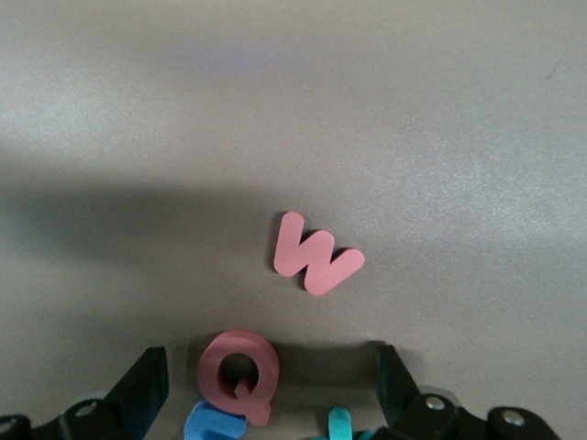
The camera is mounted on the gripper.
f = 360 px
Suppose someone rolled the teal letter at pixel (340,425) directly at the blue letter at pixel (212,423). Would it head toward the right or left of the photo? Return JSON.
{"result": "left"}
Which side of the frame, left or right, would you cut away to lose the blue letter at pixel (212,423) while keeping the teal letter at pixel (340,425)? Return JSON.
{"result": "left"}
